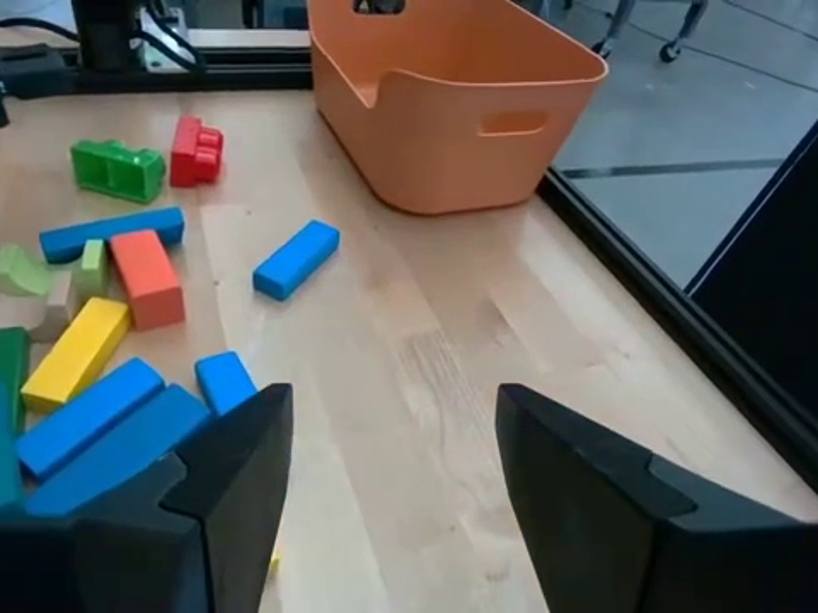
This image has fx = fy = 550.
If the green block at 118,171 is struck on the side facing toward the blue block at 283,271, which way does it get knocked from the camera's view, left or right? Left.
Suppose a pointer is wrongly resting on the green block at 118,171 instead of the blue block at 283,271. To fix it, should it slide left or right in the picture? Right.
